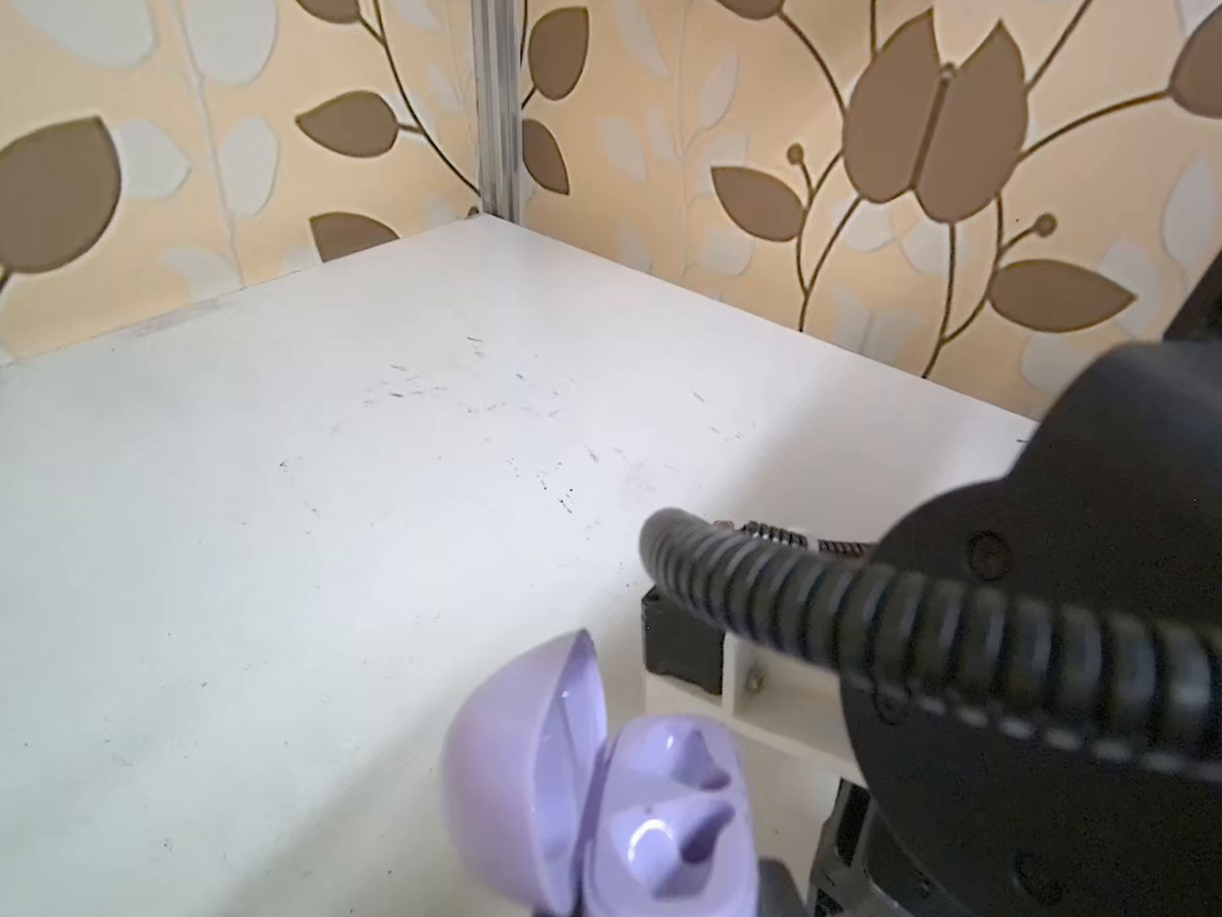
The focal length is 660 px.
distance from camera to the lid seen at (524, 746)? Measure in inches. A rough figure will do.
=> About 3 in.
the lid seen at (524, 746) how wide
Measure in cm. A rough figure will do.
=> About 2 cm.
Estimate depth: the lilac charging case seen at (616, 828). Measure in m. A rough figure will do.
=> About 0.08 m.
